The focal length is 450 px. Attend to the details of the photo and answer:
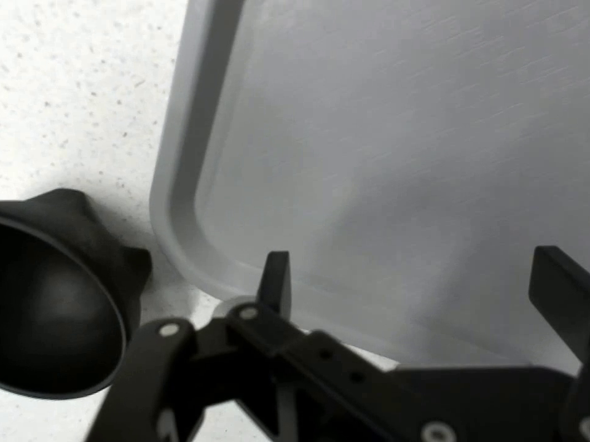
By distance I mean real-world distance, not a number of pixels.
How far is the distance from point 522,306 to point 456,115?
0.415ft

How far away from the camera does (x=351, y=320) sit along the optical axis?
0.914 feet

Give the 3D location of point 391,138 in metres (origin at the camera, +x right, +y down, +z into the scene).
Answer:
(0.050, -0.042, 0.227)

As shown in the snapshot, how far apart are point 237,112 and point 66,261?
0.147m

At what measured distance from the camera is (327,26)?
207mm

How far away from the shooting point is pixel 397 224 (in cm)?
25.0

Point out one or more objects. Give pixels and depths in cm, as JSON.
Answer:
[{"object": "black bowl", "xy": [21, 307], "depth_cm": 29.1}]

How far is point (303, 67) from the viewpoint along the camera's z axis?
21.8 cm

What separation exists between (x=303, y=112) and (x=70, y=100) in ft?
0.411

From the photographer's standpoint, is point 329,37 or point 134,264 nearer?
point 329,37

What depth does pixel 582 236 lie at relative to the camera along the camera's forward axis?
0.770ft

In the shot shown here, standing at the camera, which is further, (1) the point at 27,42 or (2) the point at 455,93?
(1) the point at 27,42

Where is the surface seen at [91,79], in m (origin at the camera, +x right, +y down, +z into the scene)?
(-0.105, -0.074, 0.241)

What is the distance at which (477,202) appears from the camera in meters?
0.236

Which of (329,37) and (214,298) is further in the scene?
(214,298)

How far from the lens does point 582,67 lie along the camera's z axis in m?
0.197

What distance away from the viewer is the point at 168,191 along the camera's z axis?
24.6cm

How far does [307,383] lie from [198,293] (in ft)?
0.729
